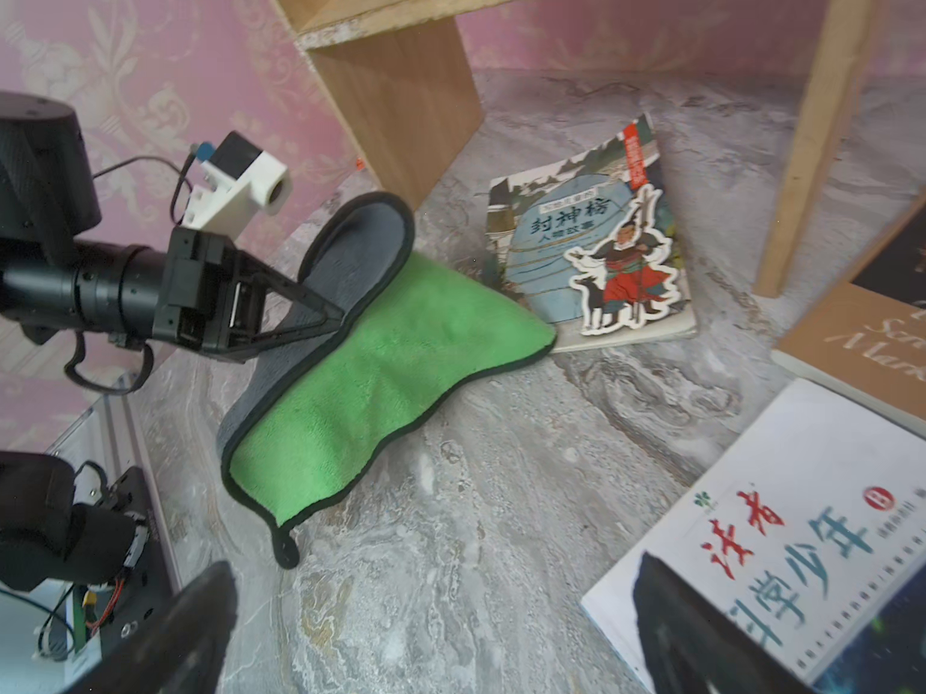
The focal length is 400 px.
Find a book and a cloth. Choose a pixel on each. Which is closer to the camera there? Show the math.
Book: at (595, 249), depth ≈ 36.5 cm
Cloth: at (388, 380), depth ≈ 30.2 cm
Depths: 30.2 < 36.5
Answer: cloth
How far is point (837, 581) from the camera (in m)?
0.204
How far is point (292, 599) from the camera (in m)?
0.320
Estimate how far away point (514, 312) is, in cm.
33.0
